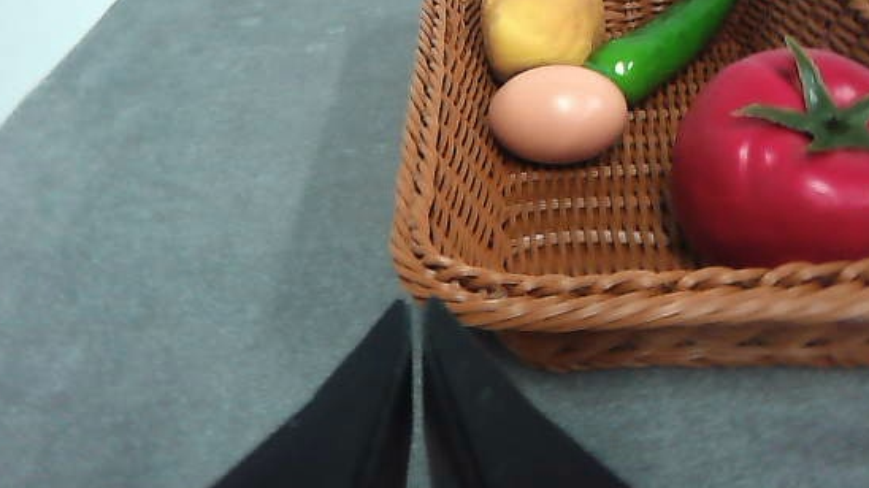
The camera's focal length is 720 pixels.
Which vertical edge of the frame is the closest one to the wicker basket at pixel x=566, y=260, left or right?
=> right
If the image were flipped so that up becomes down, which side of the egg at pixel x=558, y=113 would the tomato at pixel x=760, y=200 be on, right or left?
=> right
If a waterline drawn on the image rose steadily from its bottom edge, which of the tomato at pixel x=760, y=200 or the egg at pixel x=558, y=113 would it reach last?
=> the egg
